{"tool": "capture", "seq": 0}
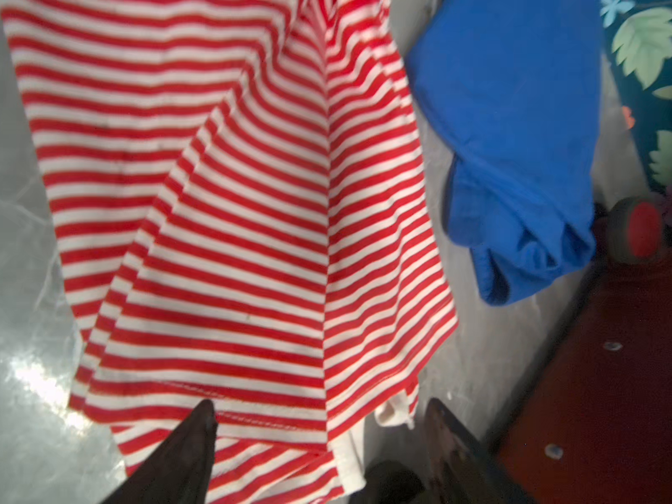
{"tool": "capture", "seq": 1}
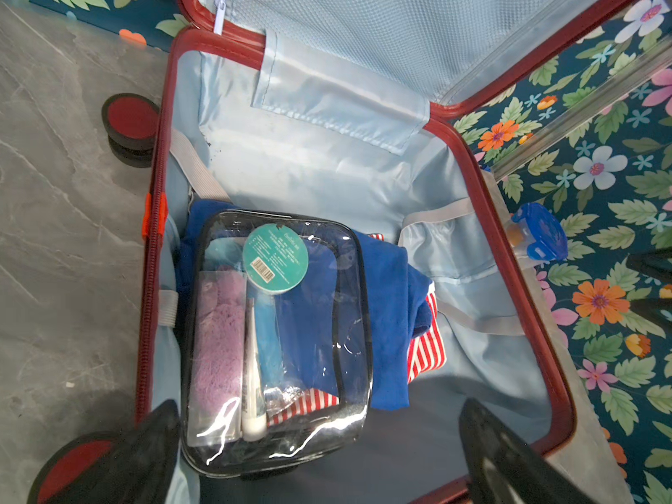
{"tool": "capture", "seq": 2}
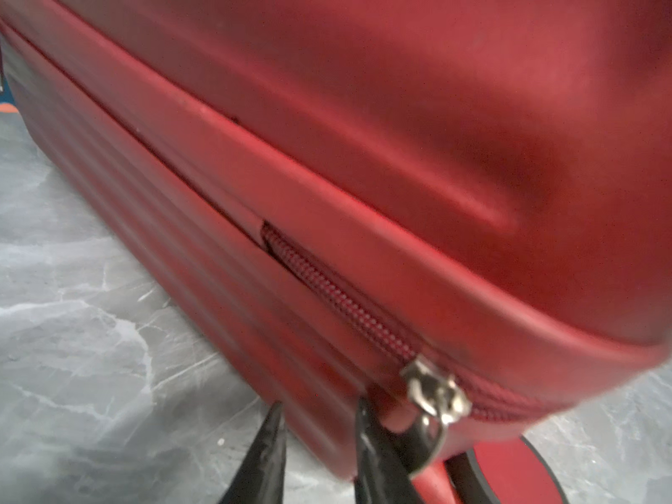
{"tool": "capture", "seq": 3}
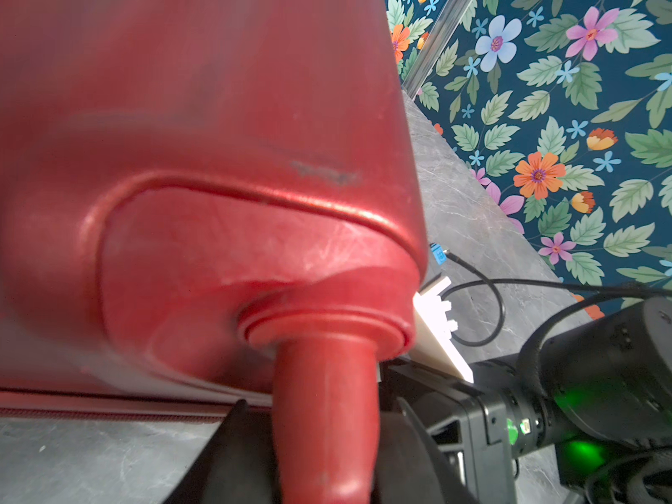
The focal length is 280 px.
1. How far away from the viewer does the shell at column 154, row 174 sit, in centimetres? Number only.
5.0
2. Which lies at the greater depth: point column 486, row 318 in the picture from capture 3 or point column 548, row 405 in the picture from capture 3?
point column 486, row 318 in the picture from capture 3
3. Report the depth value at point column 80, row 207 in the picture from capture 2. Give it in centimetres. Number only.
23.0
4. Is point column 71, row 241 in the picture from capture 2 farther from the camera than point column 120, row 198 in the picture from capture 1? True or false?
False.
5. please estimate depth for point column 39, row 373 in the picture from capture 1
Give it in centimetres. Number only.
20.8
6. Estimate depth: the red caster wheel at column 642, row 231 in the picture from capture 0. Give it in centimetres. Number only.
25.4
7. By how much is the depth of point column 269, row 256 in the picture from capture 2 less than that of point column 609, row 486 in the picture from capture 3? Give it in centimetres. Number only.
9.7
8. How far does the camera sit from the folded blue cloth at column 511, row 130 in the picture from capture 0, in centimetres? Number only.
22.2
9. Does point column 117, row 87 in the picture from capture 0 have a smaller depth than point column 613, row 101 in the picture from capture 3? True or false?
True.
